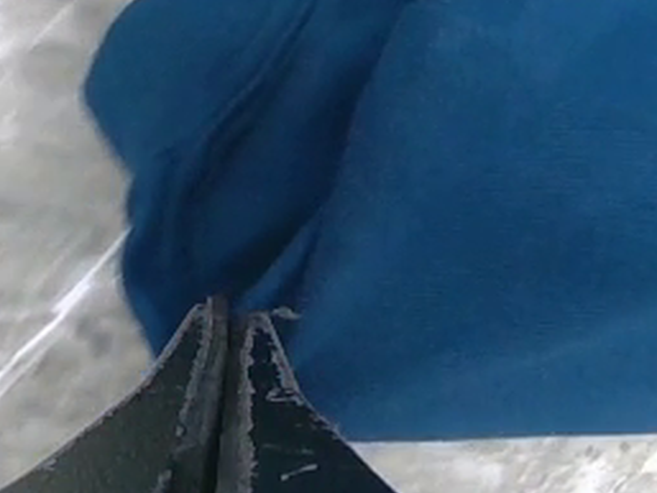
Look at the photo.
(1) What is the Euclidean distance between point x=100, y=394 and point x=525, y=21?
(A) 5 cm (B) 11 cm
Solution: (B)
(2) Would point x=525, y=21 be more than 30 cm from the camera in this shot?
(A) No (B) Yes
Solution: (A)
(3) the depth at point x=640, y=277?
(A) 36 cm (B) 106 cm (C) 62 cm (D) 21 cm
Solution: (D)
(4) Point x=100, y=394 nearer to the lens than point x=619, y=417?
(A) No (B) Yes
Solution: (B)
